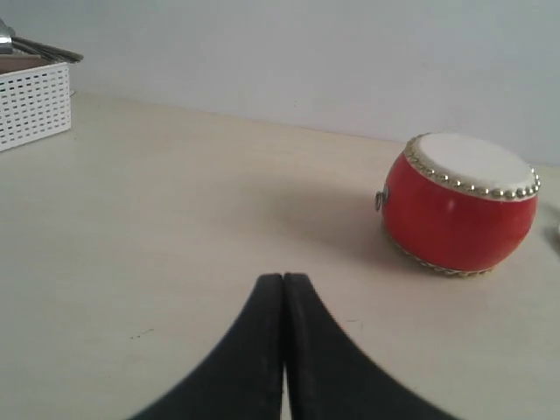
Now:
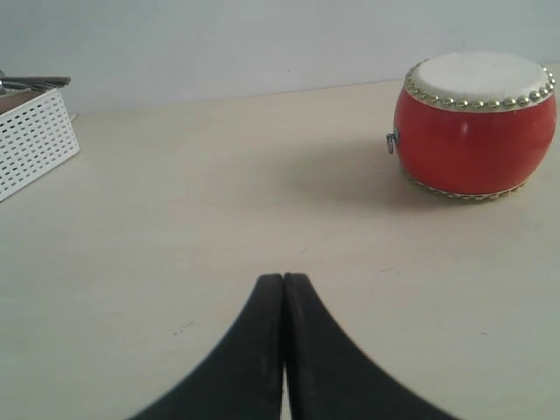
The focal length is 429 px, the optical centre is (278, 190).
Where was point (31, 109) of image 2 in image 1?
[36, 76]
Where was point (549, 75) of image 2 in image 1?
[536, 177]
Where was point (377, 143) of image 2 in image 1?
[365, 198]
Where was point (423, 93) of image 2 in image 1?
[421, 163]
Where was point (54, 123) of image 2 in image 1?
[54, 96]
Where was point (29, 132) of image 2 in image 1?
[26, 98]
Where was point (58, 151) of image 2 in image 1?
[49, 124]
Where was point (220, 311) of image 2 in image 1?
[181, 326]
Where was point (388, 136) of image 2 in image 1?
[377, 193]
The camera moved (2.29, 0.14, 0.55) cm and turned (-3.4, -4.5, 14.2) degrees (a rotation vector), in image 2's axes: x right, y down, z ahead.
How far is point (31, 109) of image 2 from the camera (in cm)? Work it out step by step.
Same point in image 1: (36, 76)
Lens distortion: small
Corrected for the turn = (36, 76) rotated by (3.4, 4.5, -14.2) degrees = (53, 111)
Disparity in x = 53 - 31 = 22 px
Pixels from centre = 53 - 278 = -225 px
Depth = (focal length * move right - pixels from centre * move ahead) / disparity = (429 * 2.29 - (-225) * 0.55) / 22 = (982.41 - (-123.75)) / 22 = 1106.16 / 22 = 50.3 cm
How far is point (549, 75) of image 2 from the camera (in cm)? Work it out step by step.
Same point in image 1: (536, 177)
Lens distortion: small
Corrected for the turn = (536, 177) rotated by (3.4, 4.5, -14.2) degrees = (571, 79)
Disparity in x = 571 - 549 = 22 px
Pixels from centre = 571 - 278 = 293 px
Depth = (focal length * move right - pixels from centre * move ahead) / disparity = (429 * 2.29 - 293 * 0.55) / 22 = (982.41 - 161.15) / 22 = 821.26 / 22 = 37.3 cm
